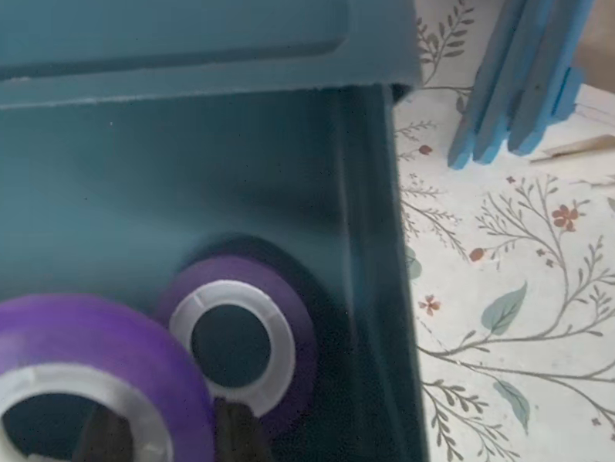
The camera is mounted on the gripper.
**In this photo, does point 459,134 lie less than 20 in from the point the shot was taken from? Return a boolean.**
True

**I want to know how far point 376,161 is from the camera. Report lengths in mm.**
131 mm.

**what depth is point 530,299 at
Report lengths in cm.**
34.6 cm.

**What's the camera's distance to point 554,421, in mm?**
347 mm.

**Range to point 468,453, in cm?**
34.4 cm.

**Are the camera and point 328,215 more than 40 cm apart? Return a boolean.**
False

